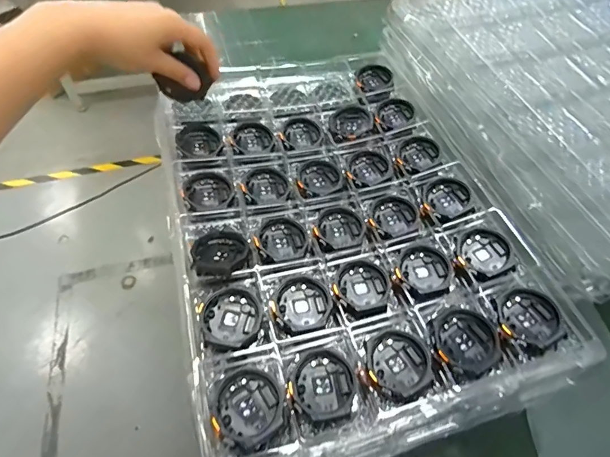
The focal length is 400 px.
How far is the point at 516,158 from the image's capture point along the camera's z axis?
40.7 cm

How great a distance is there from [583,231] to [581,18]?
294mm

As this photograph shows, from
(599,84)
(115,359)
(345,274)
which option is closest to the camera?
(345,274)

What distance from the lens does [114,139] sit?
6.195ft

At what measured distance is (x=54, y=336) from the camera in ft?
3.977

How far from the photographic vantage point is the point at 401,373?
0.303 metres

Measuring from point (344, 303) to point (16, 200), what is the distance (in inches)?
66.13

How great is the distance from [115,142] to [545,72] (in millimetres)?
1878

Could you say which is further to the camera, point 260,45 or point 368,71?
point 260,45

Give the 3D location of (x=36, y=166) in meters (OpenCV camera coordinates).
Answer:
(-1.193, -0.277, 1.809)

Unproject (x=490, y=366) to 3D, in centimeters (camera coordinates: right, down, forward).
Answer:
(14.0, 10.4, 29.4)

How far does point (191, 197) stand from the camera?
39.4 centimetres

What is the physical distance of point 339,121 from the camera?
0.478 m

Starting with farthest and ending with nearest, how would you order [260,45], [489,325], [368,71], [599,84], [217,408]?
[260,45], [368,71], [599,84], [489,325], [217,408]

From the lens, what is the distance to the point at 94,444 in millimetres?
1040

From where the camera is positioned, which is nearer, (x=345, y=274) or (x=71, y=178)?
(x=345, y=274)

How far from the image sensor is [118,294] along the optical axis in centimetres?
129.6

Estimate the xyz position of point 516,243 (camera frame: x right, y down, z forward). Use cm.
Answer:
(20.0, 1.5, 36.7)

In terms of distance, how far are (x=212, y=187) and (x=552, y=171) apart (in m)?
0.335

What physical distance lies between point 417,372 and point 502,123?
28.1cm

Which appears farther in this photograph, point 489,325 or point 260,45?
point 260,45

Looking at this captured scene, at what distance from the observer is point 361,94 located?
50.0cm

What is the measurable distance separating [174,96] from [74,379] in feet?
3.413
